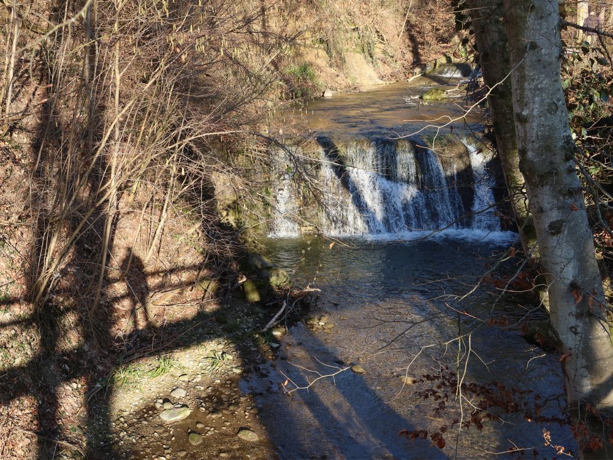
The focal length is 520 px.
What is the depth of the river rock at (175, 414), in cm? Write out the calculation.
Endpoints: (159, 417), (191, 410)
Actual size ≈ 35.6 cm
Apparent size = √((191 - 159)² + (417 - 410)²) = 33 px
Depth = focal length × actual size / apparent size = 520 × 35.6 / 33 = 561.0 cm
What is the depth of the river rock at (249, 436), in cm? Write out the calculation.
Endpoints: (238, 431), (258, 439)
Actual size ≈ 22.9 cm
Apparent size = √((258 - 238)² + (439 - 431)²) = 22 px
Depth = focal length × actual size / apparent size = 520 × 22.9 / 22 = 541.3 cm
